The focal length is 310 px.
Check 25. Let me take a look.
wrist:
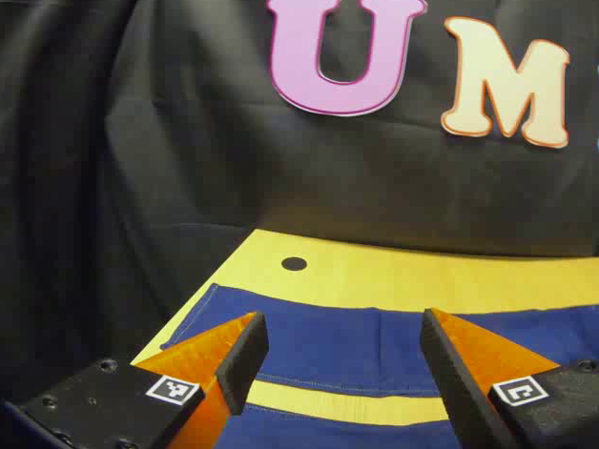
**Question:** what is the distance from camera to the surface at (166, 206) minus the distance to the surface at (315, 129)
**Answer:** Estimated 16.6 cm.

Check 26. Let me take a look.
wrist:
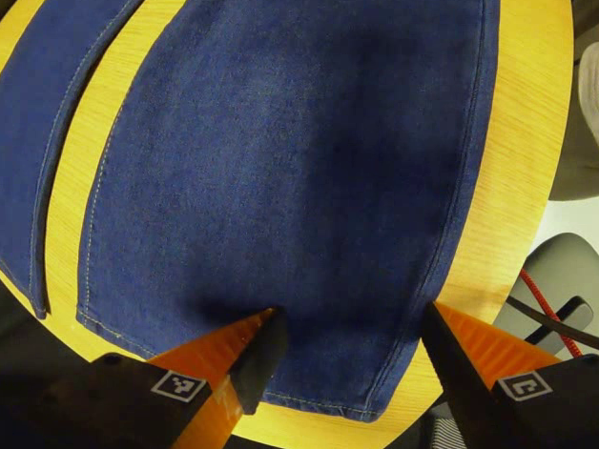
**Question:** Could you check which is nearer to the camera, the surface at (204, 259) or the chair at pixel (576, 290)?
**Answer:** That's the surface at (204, 259).

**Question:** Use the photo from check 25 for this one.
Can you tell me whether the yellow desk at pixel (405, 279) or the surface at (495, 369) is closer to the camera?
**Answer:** Going with the surface at (495, 369).

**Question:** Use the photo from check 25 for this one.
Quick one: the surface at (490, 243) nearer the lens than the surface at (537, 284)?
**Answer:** no

